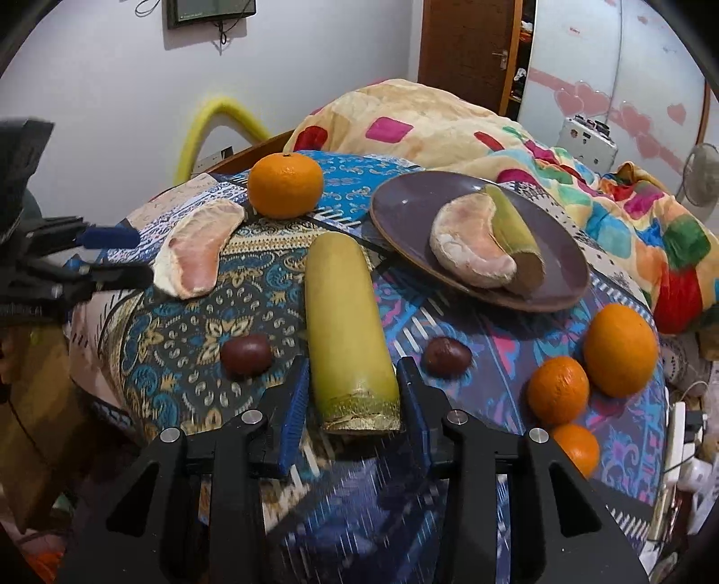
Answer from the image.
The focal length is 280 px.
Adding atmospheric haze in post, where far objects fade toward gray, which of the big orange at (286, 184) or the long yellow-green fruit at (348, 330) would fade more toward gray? the big orange
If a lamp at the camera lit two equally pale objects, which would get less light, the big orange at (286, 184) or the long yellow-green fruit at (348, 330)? the big orange
